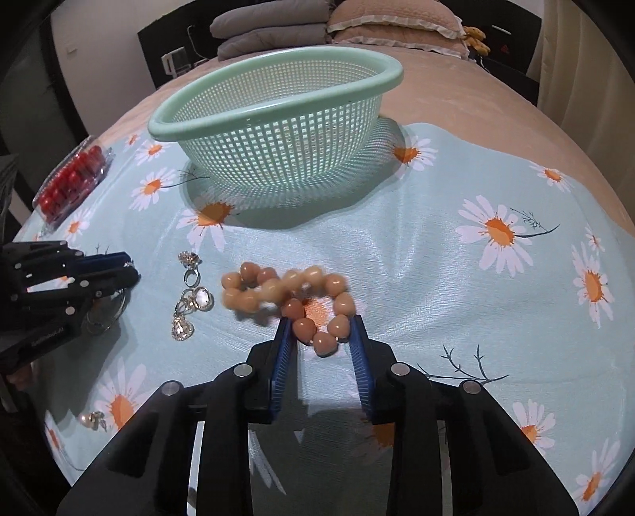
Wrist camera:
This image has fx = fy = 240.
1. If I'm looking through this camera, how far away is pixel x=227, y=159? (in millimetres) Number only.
131
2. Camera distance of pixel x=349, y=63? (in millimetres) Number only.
184
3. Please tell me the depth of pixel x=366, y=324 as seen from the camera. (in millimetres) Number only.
116
